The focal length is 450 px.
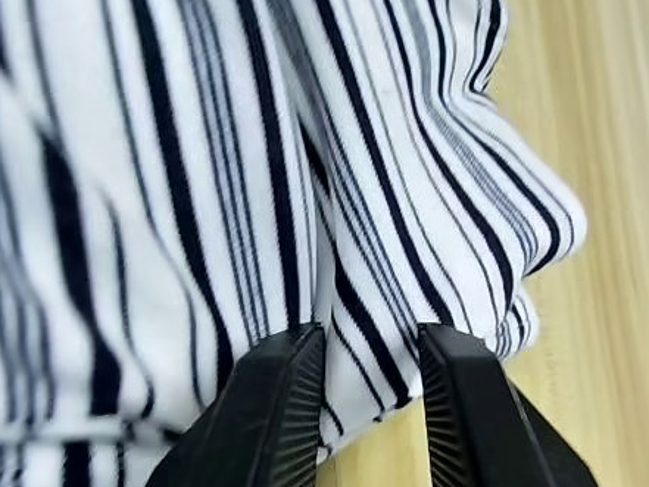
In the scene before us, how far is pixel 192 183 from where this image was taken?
0.09 meters

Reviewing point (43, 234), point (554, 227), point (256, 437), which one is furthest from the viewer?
point (554, 227)

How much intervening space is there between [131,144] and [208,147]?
0.01m

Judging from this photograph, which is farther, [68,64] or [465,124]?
[465,124]

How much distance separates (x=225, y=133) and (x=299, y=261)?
30 mm

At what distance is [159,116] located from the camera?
90 millimetres

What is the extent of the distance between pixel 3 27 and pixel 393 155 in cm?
7.8

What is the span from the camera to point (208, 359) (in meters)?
0.09

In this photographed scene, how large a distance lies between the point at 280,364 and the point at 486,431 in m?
0.04

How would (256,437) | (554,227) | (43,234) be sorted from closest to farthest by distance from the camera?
(256,437) → (43,234) → (554,227)

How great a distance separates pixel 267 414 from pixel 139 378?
2.9 centimetres

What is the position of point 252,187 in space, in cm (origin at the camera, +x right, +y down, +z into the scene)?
(-1.5, -1.1, 9.8)

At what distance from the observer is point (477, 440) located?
2.17 inches

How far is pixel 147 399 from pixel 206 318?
0.69 inches

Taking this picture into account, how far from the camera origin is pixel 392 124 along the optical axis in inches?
4.77

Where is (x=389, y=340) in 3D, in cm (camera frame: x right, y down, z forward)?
(1.6, 2.3, 10.5)

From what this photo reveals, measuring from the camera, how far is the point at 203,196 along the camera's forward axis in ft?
0.30

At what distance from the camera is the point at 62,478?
0.249 ft

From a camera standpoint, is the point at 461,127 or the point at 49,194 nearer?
the point at 49,194

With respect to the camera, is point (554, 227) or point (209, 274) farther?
point (554, 227)

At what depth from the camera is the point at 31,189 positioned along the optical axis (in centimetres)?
8.0

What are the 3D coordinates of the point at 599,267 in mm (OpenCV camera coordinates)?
(142, 11, 217)

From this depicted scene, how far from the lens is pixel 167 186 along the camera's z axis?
8.9 centimetres
